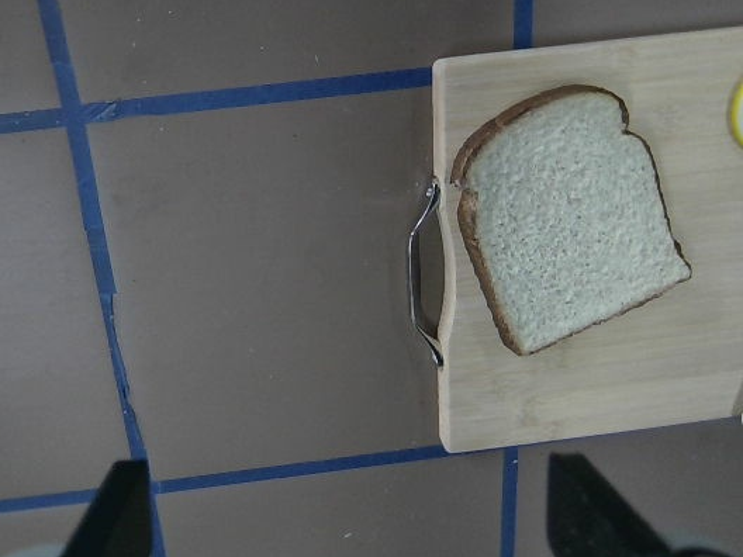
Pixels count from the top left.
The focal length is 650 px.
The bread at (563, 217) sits 9.4in from the gripper's fingertips.
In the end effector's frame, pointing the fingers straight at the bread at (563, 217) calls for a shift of 5.1in to the right and 1.8in up.
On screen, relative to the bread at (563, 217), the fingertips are lower.
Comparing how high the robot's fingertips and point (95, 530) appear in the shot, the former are higher.
